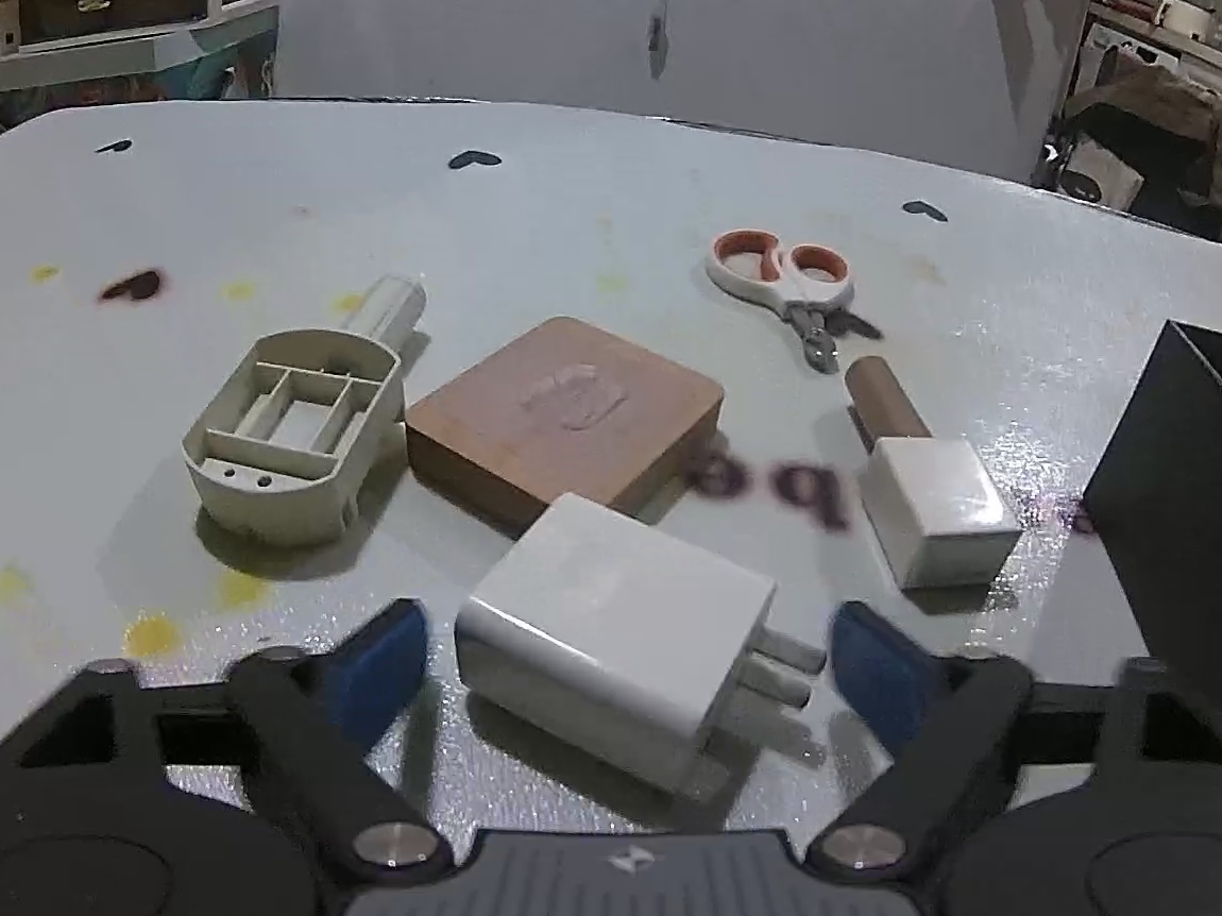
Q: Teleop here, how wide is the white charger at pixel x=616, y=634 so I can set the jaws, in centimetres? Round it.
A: 5 cm
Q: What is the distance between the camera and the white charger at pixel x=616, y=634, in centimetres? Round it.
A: 14 cm
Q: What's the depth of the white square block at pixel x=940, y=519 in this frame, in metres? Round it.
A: 0.19 m
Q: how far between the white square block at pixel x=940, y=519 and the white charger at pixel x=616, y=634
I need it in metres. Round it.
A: 0.09 m
